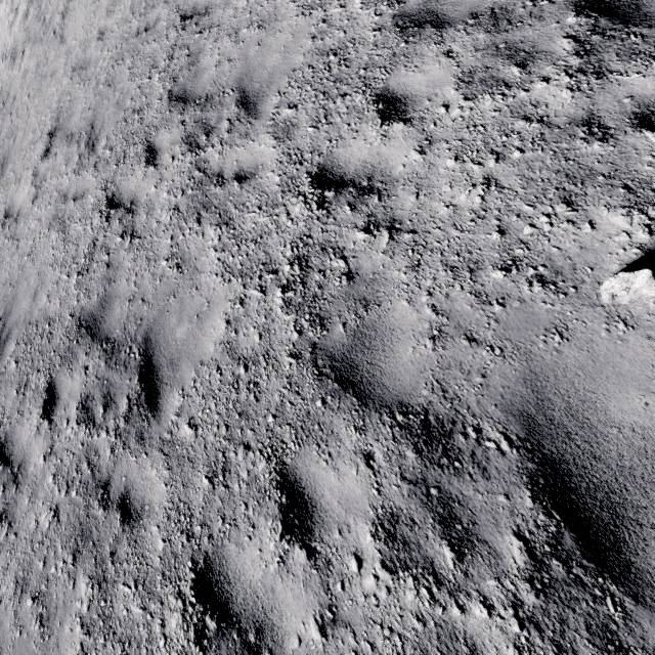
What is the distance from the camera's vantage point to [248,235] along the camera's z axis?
157 inches

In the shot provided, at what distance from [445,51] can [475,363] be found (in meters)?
3.36

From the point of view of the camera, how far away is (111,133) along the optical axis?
6.36 m

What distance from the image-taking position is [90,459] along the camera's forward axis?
3.90 m

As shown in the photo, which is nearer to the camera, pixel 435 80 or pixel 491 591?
pixel 491 591

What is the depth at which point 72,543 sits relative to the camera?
3.59m

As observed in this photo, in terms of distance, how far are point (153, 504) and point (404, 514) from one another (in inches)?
100

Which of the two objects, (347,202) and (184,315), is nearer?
(347,202)

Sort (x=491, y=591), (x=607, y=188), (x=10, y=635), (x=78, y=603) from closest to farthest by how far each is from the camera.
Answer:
(x=491, y=591) < (x=607, y=188) < (x=78, y=603) < (x=10, y=635)

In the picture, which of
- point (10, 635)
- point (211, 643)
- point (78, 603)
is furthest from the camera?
point (10, 635)

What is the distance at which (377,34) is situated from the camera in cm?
400

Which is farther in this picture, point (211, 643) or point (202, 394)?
point (202, 394)

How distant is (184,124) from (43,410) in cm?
482

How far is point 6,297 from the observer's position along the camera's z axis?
6227 millimetres

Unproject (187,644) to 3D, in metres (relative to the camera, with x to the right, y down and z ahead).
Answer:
(-1.16, 2.62, 2.71)

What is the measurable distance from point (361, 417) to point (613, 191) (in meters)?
2.56

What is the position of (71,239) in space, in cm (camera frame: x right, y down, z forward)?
(-457, -156, 584)

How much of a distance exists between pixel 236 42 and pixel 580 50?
16.3 ft

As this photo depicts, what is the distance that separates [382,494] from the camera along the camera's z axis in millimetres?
2457

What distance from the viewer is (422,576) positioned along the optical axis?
2.19 meters

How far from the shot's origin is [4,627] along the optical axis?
11.8 feet

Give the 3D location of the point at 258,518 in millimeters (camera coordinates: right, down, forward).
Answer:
(-591, 1633, 2803)

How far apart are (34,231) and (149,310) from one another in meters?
4.54
